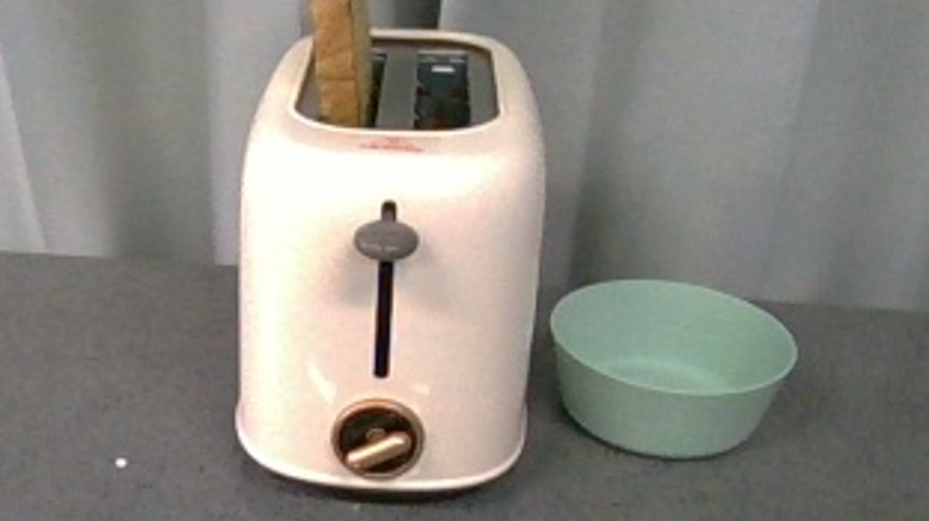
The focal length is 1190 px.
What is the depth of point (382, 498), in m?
0.549
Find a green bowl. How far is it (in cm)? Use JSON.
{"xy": [674, 349], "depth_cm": 64.5}
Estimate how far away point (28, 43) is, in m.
0.696
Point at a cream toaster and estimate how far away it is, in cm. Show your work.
Position in the image: (391, 236)
Edge pixels: (239, 257), (537, 262)
Size in the image = sqrt((537 - 239)**2 + (262 - 257)**2) = 298 px
Real size ~ 12.2 cm
Depth = focal length * real size / size in the image = 1190 * 12.2 / 298 = 48.7 cm
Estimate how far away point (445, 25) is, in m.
0.655
